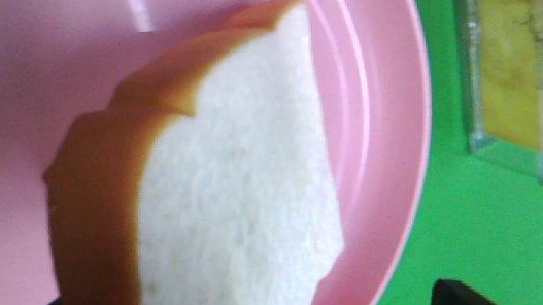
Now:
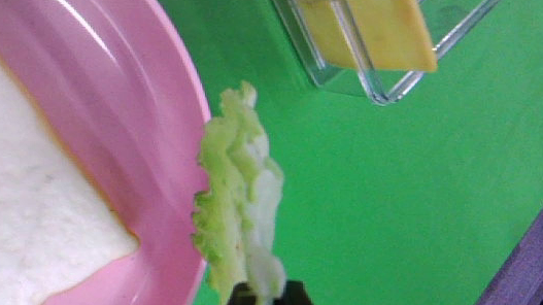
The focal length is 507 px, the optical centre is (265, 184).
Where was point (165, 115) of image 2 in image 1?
[381, 148]
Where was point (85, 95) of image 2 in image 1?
[327, 113]
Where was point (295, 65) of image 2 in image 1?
[459, 129]
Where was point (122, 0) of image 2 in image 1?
[395, 44]
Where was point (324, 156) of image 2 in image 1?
[454, 215]
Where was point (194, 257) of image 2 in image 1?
[375, 278]
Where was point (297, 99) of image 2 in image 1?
[451, 159]
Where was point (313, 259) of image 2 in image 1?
out of view
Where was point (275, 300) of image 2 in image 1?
on the gripper
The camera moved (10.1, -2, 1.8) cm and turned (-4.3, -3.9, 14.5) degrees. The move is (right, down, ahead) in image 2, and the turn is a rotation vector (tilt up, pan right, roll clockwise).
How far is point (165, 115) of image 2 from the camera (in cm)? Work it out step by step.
In image 1: (381, 148)
Lens distortion: small
Without the rotation = (381, 148) rotated by (4.3, 3.9, -14.5) degrees = (401, 76)
Disparity in x = 401 - 165 = 236 px
Pixels from centre = 401 - 265 = 136 px
Depth = (focal length · move right - pixels from centre · move ahead) / disparity = (507 · 10.1 - 136 · 1.8) / 236 = (5120.7 - 244.8) / 236 = 4875.9 / 236 = 20.7 cm
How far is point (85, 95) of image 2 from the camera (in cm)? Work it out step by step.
In image 1: (327, 113)
Lens distortion: small
Without the rotation = (327, 113) rotated by (4.3, 3.9, -14.5) degrees = (338, 55)
Disparity in x = 338 - 85 = 253 px
Pixels from centre = 338 - 265 = 73 px
Depth = (focal length · move right - pixels from centre · move ahead) / disparity = (507 · 10.1 - 73 · 1.8) / 253 = (5120.7 - 131.4) / 253 = 4989.3 / 253 = 19.7 cm
